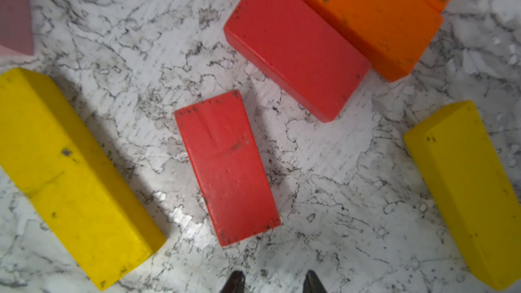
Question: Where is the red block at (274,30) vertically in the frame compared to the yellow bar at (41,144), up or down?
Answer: up

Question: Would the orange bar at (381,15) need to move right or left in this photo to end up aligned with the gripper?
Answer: left

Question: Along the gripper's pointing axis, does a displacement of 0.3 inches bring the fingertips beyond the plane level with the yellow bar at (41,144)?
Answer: no

